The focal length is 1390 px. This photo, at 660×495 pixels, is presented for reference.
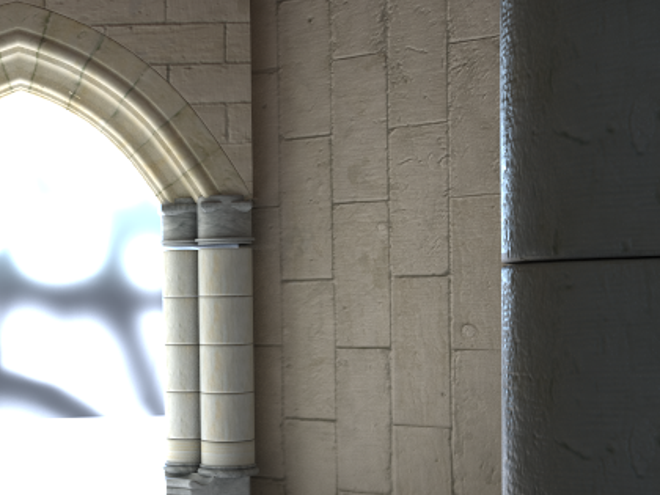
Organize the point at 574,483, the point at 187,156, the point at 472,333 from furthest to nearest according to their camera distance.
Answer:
the point at 187,156 → the point at 472,333 → the point at 574,483

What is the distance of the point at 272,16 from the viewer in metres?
6.91

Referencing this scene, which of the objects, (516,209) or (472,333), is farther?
(472,333)

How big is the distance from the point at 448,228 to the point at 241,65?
4.21 feet

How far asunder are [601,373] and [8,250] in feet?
24.8

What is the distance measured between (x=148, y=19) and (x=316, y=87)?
0.86 metres

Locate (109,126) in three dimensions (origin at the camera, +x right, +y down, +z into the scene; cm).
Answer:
(-107, -59, 675)

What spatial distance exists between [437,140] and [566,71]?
5.31 m

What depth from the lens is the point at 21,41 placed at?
6537 millimetres

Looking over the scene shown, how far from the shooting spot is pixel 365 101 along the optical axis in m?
6.59

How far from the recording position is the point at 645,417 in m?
1.03

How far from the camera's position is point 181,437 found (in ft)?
22.1

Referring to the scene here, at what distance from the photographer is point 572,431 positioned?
106cm

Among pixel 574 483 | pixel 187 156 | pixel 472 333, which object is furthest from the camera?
pixel 187 156

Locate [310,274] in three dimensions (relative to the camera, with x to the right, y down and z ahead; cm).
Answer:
(-10, 13, 675)

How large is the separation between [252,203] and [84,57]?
1.05 metres

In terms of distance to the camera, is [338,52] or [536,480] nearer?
[536,480]

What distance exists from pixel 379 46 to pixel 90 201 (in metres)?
2.57

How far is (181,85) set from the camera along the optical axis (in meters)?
6.66

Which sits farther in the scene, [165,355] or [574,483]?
[165,355]

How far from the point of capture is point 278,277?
6.86m

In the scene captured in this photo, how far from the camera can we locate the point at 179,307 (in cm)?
676

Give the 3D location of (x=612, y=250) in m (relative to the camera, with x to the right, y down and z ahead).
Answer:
(0.20, 0.00, 1.05)
